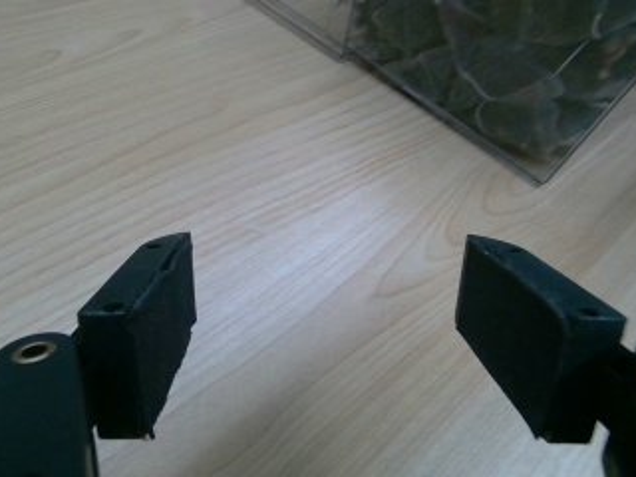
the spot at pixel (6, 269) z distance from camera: 6 in
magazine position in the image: Not found
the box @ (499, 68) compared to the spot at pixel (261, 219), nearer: The spot at pixel (261, 219)
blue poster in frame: No
